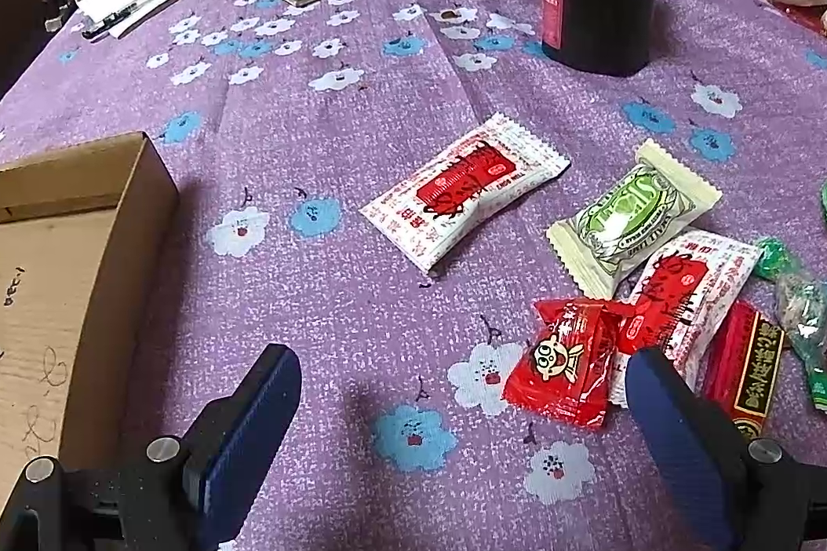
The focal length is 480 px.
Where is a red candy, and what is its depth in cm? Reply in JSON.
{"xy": [559, 380], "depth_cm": 12.5}
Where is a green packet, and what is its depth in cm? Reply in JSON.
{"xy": [616, 234], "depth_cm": 14.8}
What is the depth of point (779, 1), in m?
0.275
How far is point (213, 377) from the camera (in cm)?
13.8
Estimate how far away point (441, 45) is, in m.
0.241
